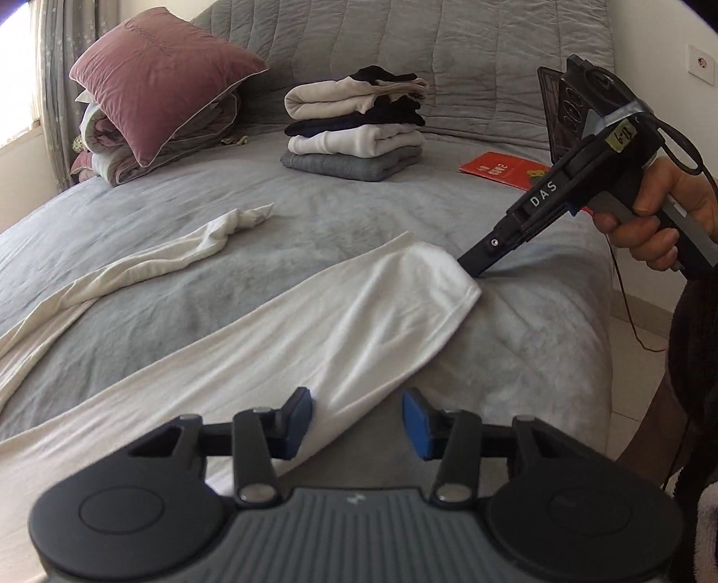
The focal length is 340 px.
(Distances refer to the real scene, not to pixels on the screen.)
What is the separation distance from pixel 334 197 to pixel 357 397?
31.4 centimetres

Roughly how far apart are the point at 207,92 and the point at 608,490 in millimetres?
939

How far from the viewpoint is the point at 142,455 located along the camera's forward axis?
69mm

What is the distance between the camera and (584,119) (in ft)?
0.588

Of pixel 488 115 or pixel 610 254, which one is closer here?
pixel 610 254

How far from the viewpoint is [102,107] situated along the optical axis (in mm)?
584

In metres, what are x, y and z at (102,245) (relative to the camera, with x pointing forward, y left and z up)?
(0.370, 0.360, 0.100)

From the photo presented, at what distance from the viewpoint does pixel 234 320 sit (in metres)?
0.221

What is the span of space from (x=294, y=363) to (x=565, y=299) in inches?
7.84

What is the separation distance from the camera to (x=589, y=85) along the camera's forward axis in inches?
5.75

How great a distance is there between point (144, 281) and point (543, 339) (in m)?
0.340

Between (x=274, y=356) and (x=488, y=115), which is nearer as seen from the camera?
(x=274, y=356)

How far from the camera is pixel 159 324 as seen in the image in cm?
22.0

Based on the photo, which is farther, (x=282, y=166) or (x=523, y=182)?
(x=282, y=166)

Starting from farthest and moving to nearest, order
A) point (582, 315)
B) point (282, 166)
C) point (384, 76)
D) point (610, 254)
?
point (282, 166)
point (384, 76)
point (610, 254)
point (582, 315)

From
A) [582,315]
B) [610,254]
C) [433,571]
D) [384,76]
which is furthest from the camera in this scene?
[384,76]

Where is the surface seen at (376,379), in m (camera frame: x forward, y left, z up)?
(0.172, -0.010, -0.033)

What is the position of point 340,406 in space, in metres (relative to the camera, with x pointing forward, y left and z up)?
(0.158, 0.007, -0.043)

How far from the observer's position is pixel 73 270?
12.71 inches

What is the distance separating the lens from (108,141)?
0.671m

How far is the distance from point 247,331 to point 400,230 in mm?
182

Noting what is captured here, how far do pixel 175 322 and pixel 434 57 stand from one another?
0.747 metres

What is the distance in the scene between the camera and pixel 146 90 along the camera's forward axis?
567 mm
